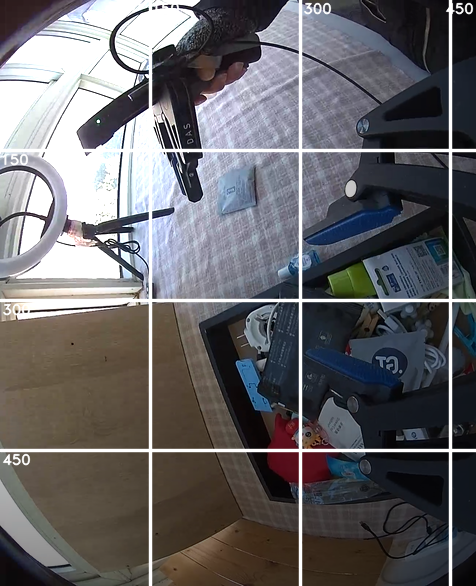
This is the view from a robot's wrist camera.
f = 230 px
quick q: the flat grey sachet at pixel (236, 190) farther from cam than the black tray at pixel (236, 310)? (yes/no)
Yes
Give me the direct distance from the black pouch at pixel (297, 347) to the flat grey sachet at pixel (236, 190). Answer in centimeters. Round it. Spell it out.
Twenty-four centimetres
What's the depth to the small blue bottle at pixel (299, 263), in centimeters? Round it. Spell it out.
Twenty-six centimetres
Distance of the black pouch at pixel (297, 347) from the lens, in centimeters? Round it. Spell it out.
Twenty-one centimetres
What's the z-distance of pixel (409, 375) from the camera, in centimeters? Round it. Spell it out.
Sixteen centimetres
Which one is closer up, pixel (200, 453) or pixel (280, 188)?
Pixel (280, 188)
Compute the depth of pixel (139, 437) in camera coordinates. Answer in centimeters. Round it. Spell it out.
Twenty-nine centimetres
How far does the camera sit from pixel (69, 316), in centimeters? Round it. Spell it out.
Twenty-eight centimetres
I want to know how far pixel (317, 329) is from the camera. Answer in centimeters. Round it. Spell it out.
Twenty centimetres
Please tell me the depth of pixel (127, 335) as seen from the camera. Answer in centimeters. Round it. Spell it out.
Thirty-four centimetres
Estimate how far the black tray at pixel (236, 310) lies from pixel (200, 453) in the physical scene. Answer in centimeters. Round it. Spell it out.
Thirty-one centimetres
